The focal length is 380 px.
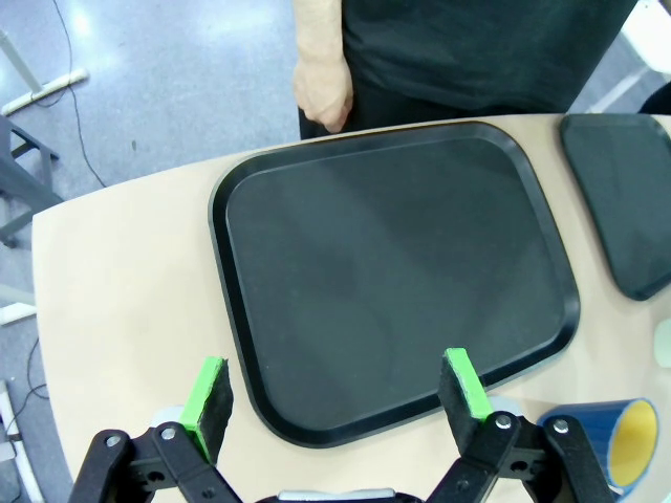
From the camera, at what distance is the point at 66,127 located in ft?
4.09

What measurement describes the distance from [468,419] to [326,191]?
0.910 feet

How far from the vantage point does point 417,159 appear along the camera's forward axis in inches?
14.81

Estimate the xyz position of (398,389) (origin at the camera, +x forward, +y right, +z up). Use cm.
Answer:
(31.5, 5.6, -11.4)

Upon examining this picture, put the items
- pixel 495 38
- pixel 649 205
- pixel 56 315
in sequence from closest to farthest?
pixel 56 315, pixel 495 38, pixel 649 205

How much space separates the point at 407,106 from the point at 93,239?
1.284ft

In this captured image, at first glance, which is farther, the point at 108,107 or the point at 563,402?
the point at 108,107

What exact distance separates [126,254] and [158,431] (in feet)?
0.90

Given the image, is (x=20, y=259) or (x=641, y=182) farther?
(x=20, y=259)

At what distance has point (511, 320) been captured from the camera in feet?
1.14

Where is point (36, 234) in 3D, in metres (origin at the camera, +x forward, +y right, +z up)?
(0.303, -0.305, 0.025)

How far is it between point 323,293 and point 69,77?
169.9 centimetres

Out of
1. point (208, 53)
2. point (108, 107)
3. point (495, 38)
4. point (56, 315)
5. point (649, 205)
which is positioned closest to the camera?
point (56, 315)

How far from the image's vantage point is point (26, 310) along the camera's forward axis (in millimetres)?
1032

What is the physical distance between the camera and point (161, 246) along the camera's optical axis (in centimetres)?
32.0

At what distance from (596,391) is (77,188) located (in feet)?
5.24

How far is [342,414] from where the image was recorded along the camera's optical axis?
0.996 ft

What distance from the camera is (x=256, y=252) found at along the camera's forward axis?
329 mm

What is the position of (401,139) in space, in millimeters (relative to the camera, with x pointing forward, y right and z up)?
(377, 69, 123)

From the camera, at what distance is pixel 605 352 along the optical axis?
358 millimetres

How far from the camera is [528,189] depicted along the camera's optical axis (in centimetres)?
38.6

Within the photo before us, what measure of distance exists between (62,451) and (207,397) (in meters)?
1.43

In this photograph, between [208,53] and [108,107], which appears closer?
[108,107]
